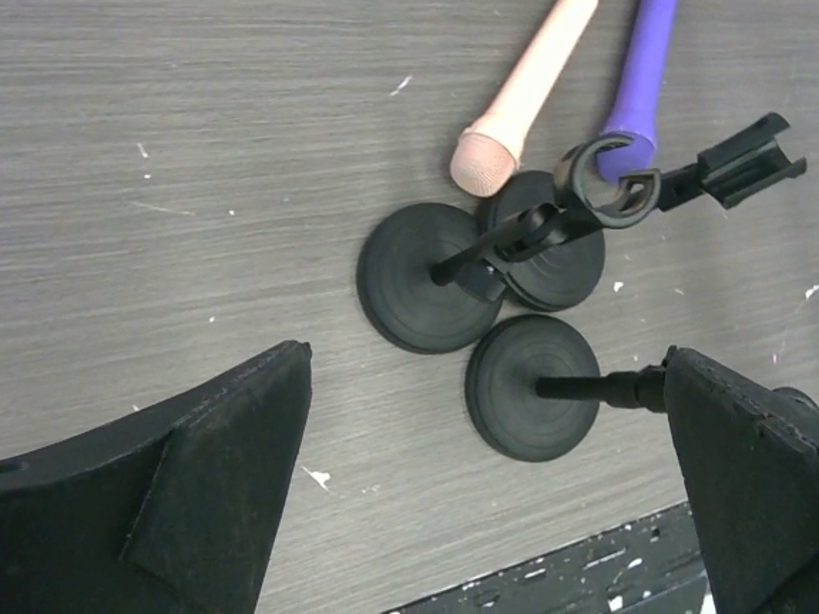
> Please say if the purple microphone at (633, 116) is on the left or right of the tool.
It's right for the purple microphone at (633, 116).
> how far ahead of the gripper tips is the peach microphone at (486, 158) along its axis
27.2 cm ahead.
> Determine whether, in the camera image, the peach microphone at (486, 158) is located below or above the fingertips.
The peach microphone at (486, 158) appears above the fingertips in the camera image.
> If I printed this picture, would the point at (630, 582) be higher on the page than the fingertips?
No.
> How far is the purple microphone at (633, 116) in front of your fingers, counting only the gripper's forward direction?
Roughly 34.6 cm.
